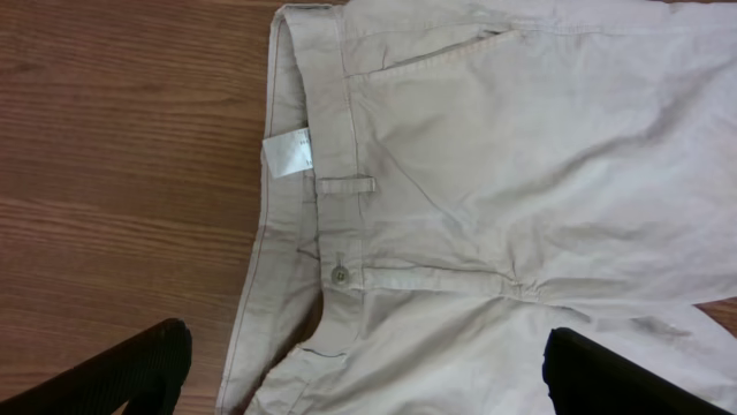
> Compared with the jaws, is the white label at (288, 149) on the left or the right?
Left.
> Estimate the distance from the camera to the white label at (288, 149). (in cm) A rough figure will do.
35 cm.
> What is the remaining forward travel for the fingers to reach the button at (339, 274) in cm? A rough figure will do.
23 cm.
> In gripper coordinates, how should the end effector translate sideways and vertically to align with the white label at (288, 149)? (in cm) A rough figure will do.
8 cm to the left; 3 cm down.
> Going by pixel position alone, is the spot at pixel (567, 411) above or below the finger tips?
Below.
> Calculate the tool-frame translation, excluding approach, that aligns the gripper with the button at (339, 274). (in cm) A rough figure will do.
3 cm to the left; 15 cm down.
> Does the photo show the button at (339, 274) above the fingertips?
Yes.
